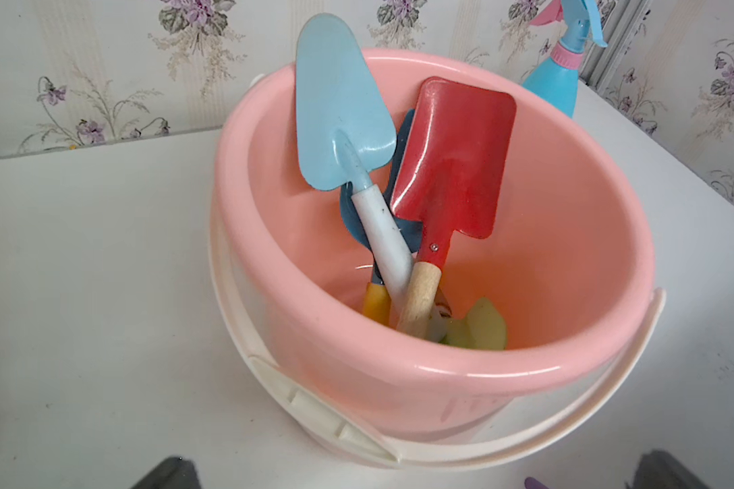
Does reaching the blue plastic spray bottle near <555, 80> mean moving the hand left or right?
Easy: right.
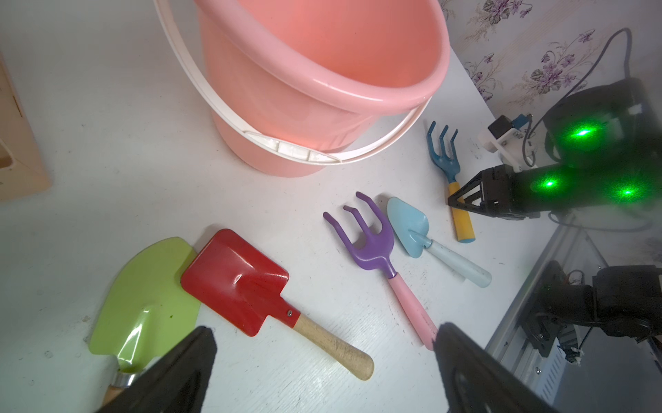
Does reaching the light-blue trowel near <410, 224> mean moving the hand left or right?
Easy: right.
